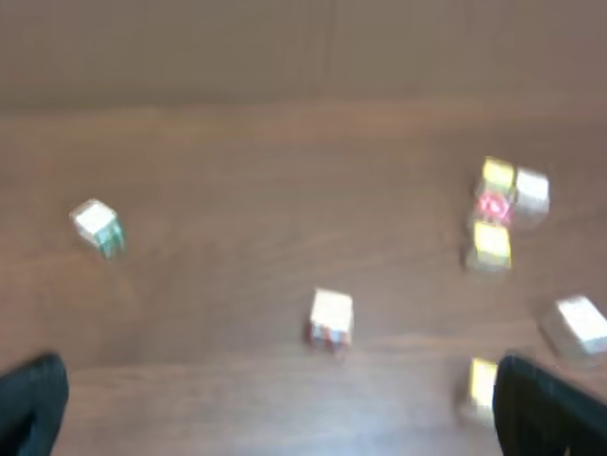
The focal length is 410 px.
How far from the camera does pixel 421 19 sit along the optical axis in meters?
0.543

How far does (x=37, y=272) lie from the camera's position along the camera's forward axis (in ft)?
1.185

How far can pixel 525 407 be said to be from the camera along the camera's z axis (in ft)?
0.278

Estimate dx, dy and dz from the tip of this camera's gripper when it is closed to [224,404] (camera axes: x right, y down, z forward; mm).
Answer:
(-51, 98, 207)

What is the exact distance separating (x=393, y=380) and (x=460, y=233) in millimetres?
183

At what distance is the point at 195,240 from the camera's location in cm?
40.3

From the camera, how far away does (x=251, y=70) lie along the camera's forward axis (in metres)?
0.553

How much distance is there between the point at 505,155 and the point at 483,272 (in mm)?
204

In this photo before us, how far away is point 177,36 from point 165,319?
361mm

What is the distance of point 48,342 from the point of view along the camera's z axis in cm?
31.9

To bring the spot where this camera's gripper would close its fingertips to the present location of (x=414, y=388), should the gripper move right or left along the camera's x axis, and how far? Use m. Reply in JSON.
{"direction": "right", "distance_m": 0.093}

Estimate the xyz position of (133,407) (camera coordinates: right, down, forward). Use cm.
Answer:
(-12.6, 13.2, 29.3)

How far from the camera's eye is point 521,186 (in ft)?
1.462

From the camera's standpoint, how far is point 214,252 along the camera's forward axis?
394 mm

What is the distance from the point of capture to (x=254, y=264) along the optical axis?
39.0 cm

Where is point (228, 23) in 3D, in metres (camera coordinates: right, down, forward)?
(-0.094, -0.254, 0.505)

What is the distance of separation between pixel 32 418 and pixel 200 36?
52.2 centimetres

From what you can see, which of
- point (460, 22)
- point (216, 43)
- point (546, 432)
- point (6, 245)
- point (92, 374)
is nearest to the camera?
point (546, 432)

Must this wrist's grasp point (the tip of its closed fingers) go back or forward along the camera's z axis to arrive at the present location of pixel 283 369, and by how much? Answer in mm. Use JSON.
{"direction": "forward", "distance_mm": 229}

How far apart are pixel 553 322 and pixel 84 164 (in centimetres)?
50.3

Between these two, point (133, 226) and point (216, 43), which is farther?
point (216, 43)

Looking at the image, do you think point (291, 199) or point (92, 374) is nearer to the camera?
point (92, 374)

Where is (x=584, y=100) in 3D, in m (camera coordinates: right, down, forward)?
(0.418, -0.189, 0.639)

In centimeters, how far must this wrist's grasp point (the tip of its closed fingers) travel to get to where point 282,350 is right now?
24.8

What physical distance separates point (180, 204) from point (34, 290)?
159 mm

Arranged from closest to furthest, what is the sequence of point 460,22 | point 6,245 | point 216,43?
1. point 6,245
2. point 216,43
3. point 460,22
